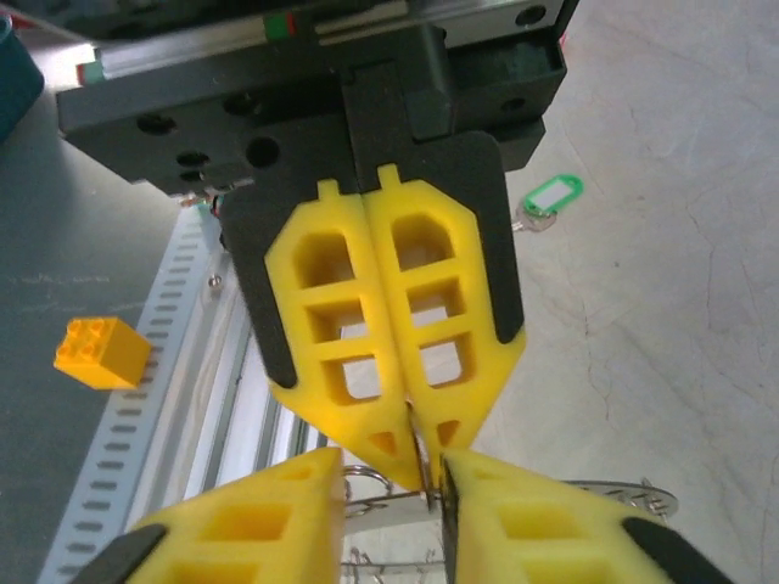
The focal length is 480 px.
Toward which side edge of the image should the green-tagged key be moved to line up with the gripper?
=> Left.
To place the yellow brick at (101, 353) at the green-tagged key, which direction across the image would it travel, left or right?
=> Right.
In the picture, does the path from the yellow brick at (101, 353) to the green-tagged key go down or up?
=> Up.
